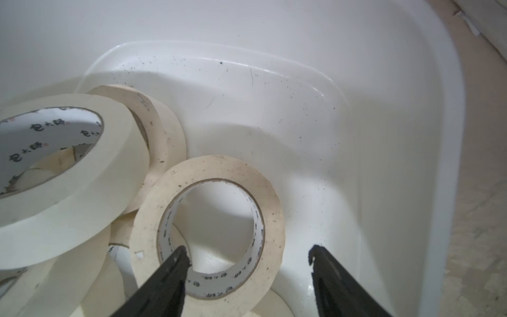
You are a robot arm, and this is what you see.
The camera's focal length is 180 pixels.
Query: Required end-effector translation to the roll at x=226, y=293?
Result: Left: 1.9 cm / down: 5.9 cm / forward: 1.5 cm
Query: Tool tip moves 30 cm along its heading. Still short of the large shallow white plastic tub at x=319, y=90 afterwards? (Y/N)
Result: N
Query: To center the gripper's aim on the large shallow white plastic tub at x=319, y=90, which vertical direction in the camera picture?
Result: Up
Query: For alignment with the large shallow white plastic tub at x=319, y=90, what lateral step should the arm take?
Result: Right: 6.7 cm
